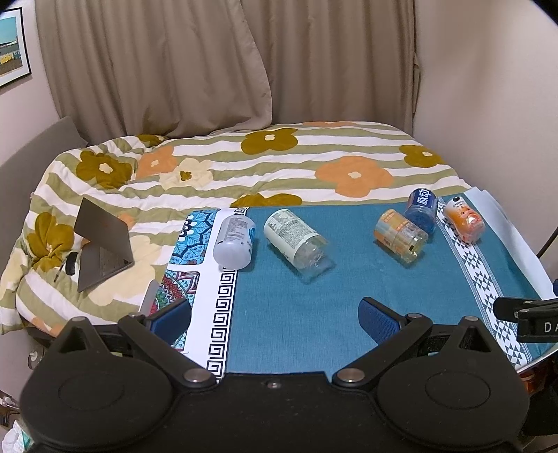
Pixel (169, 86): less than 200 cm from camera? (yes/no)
Yes
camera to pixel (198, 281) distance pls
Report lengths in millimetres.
415
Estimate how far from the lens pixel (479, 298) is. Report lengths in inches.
12.9
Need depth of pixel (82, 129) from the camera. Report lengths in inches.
49.3
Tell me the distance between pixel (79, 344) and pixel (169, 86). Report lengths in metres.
1.604
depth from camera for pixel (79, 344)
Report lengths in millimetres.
74
